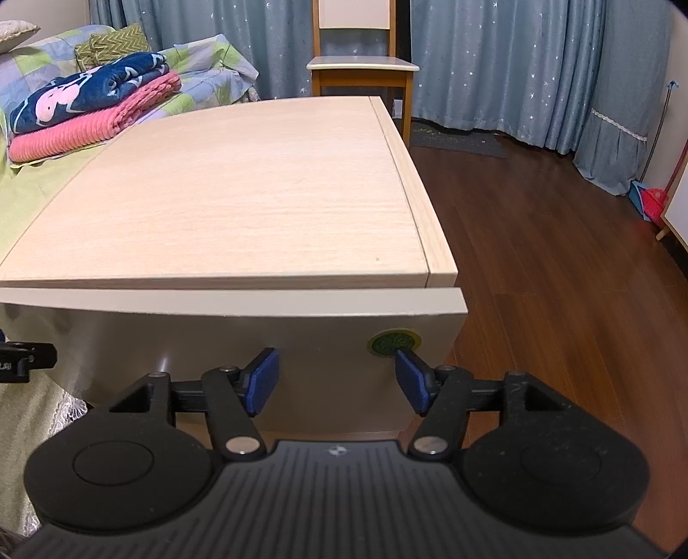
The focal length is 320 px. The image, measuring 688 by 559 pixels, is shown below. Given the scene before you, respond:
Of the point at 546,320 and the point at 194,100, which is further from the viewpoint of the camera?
the point at 194,100

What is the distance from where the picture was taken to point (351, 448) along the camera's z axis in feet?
0.19

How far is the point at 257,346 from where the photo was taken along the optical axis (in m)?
0.14

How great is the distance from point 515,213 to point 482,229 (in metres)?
0.21

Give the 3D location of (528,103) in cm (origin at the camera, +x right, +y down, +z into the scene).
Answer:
(100.2, -91.8, 132.2)

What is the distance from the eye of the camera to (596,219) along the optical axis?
104.0 centimetres

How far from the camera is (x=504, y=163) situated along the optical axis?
4.363ft

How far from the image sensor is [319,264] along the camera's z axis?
6.34 inches

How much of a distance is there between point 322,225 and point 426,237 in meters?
0.06

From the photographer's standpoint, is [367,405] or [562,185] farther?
[562,185]

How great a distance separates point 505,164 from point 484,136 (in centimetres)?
34.5

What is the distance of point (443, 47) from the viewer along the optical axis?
1.23 m

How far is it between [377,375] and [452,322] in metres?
0.05

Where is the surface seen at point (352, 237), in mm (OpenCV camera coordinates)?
(7, -21, 175)

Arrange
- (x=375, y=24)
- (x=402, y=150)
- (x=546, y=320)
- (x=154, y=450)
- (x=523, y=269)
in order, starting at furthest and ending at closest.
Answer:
1. (x=375, y=24)
2. (x=523, y=269)
3. (x=546, y=320)
4. (x=402, y=150)
5. (x=154, y=450)

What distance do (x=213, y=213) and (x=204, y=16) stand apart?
158.3 centimetres

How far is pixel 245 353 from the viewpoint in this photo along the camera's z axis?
14.4 cm

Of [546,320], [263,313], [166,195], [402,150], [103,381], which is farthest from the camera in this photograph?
[546,320]

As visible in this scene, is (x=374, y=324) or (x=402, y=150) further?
(x=402, y=150)

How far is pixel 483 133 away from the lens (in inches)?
61.78

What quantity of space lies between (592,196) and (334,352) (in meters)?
1.67

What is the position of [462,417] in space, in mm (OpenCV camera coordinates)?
(29, 33, 67)

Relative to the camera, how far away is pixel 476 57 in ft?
4.00
